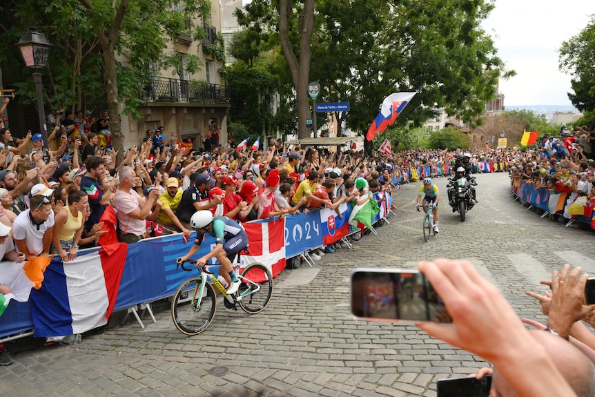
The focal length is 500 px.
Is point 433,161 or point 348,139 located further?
point 433,161

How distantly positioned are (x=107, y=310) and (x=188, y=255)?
138cm

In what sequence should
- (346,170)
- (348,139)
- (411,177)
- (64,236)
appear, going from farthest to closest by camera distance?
(411,177)
(348,139)
(346,170)
(64,236)

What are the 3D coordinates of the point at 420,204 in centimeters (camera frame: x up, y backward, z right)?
(-17, -1385, 341)

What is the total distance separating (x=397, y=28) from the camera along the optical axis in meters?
29.1

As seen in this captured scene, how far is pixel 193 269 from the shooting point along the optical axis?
8.16 m

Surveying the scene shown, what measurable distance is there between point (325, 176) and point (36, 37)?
7.69 metres

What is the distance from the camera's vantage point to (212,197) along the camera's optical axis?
806 centimetres

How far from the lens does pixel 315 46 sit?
29.3 meters

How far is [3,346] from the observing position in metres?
6.02

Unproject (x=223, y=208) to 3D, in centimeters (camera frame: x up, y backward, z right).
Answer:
(-17, -871, -130)

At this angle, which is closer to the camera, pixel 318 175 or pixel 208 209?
pixel 208 209

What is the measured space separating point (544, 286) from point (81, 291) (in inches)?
289

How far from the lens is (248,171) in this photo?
10820 millimetres

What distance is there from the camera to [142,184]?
9070 millimetres

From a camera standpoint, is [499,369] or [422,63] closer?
[499,369]

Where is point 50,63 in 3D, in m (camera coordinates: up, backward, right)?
(4.24, -15.61, -7.73)

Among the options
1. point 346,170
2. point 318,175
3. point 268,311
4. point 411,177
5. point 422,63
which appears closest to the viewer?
point 268,311

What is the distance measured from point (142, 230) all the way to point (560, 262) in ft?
27.1

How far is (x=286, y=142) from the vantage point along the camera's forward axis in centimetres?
2162

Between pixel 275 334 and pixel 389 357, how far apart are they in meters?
1.67

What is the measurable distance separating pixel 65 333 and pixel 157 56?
44.2 feet

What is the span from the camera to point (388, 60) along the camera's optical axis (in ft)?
96.1
